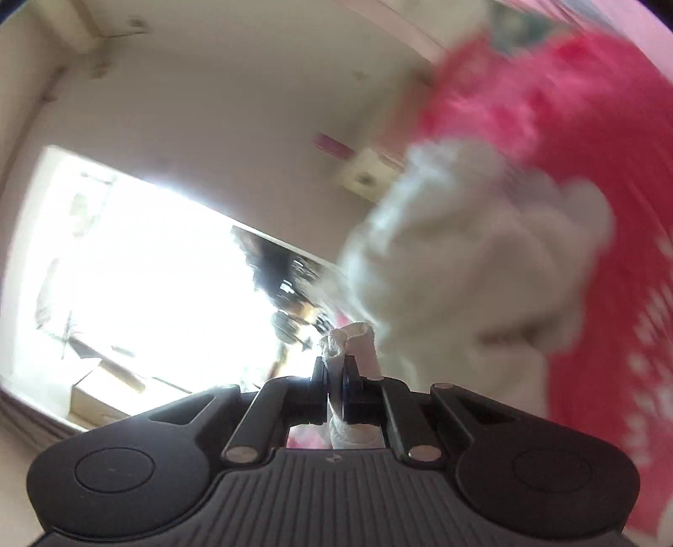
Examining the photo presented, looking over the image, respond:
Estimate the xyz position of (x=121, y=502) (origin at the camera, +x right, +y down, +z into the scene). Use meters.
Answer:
(-0.036, 0.036, 0.034)

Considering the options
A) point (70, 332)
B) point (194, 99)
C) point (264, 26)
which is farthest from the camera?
point (70, 332)

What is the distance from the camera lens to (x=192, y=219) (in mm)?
2461

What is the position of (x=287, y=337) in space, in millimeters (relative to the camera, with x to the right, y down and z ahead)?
(-367, 383, 2402)

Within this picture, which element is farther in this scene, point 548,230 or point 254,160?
point 254,160

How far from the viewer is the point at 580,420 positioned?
173mm

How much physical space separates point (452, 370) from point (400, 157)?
86.1 centimetres

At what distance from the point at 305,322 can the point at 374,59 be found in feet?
6.18

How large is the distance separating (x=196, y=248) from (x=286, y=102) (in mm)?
1589

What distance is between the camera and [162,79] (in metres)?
1.26

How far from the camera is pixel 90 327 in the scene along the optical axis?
2321 millimetres

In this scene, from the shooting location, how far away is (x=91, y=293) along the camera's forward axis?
2.32m

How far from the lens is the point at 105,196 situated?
85.84 inches

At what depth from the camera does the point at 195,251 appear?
2541 mm

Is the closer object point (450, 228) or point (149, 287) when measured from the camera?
point (450, 228)

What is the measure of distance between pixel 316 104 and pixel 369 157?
0.69m

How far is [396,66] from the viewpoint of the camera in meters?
0.96

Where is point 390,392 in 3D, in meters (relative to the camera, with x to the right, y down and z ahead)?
(0.016, 0.031, 0.089)

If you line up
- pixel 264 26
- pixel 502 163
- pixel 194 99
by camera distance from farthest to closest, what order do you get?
pixel 194 99, pixel 264 26, pixel 502 163

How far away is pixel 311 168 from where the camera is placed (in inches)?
59.83

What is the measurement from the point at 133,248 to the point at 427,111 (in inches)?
104.25

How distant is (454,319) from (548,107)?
0.36 m
